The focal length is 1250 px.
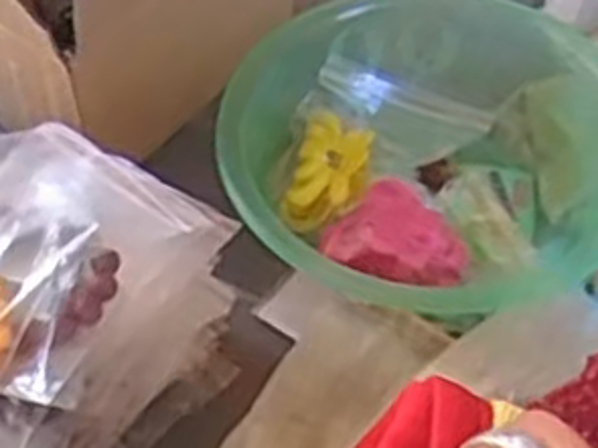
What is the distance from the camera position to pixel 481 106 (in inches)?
32.40

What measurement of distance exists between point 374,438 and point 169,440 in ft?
0.475

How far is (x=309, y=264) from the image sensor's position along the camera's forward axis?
68.5cm

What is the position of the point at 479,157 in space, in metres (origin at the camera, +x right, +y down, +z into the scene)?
(0.113, -0.043, 0.811)

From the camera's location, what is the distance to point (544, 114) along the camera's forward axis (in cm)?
80.3

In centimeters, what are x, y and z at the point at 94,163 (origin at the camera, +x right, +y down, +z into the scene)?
(-11.0, -3.2, 66.6)

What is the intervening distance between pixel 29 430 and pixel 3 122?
278 millimetres

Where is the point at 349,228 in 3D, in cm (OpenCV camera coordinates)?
(2.8, 0.2, 72.0)

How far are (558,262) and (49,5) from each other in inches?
13.68

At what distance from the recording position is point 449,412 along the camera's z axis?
0.588m

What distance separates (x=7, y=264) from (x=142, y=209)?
3.29 inches

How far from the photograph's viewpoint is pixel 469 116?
82.3 centimetres

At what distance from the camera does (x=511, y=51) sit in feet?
2.661

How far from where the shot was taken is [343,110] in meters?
0.816

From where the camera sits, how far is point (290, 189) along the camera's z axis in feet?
2.472

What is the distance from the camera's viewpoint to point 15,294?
0.592 metres

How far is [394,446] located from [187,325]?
0.435ft

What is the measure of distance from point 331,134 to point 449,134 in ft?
0.298
